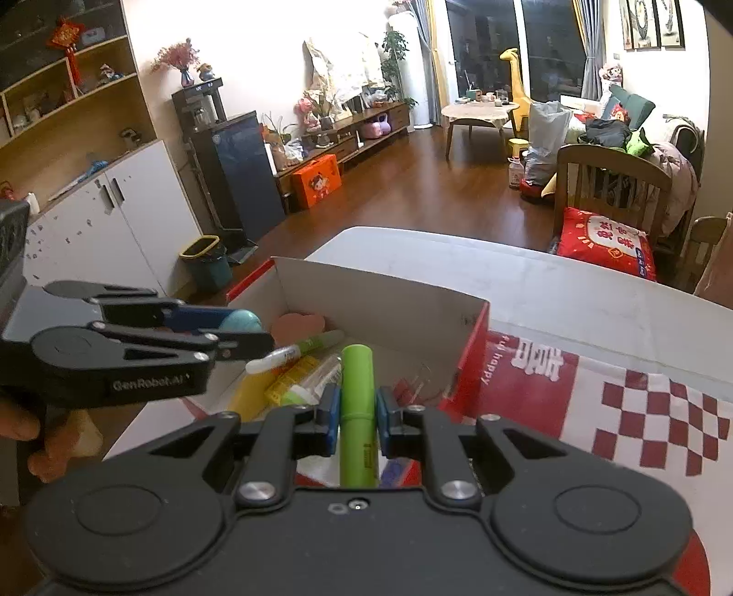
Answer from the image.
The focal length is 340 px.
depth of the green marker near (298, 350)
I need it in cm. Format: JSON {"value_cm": 38.3}
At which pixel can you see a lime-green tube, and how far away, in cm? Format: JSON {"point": [358, 403], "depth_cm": 12.2}
